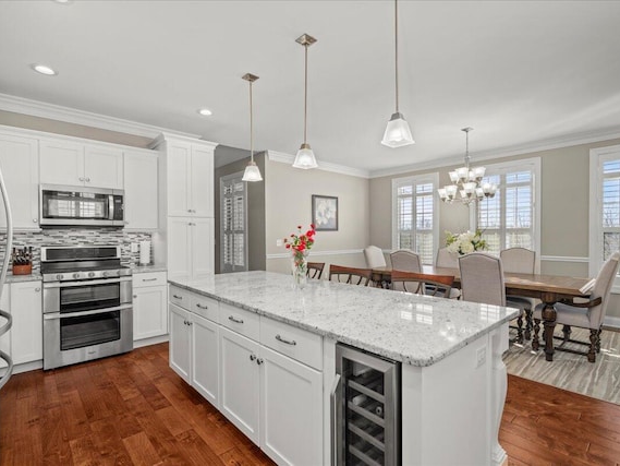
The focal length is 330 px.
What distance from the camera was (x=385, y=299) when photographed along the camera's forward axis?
2099 mm

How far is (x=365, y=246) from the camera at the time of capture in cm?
756

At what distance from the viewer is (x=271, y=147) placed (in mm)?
5492

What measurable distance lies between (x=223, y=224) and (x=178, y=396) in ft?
14.5

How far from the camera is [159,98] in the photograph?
3.46 m

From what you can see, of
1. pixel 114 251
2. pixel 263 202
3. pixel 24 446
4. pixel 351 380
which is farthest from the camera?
pixel 263 202

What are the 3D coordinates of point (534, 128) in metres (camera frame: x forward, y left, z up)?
(4.41, -2.98, 1.39)

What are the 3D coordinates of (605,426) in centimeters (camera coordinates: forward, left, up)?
(225, -200, -131)

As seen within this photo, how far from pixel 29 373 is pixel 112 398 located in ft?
3.90

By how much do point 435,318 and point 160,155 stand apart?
12.6 ft

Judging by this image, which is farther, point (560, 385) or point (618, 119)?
point (618, 119)

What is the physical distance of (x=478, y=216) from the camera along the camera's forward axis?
5.77 metres

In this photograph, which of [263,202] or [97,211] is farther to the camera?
[263,202]

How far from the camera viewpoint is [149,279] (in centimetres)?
387

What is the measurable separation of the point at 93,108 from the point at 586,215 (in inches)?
254

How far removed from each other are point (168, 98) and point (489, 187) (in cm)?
394

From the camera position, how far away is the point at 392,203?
710 cm

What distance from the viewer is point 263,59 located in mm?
2696

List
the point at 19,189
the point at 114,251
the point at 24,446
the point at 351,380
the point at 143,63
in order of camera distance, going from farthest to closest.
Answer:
the point at 114,251 → the point at 19,189 → the point at 143,63 → the point at 24,446 → the point at 351,380

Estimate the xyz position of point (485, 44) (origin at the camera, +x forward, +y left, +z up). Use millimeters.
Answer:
(2464, -1300, 1395)

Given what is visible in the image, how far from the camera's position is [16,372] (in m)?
3.18

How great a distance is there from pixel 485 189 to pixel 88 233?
4895mm

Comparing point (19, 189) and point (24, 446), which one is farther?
point (19, 189)
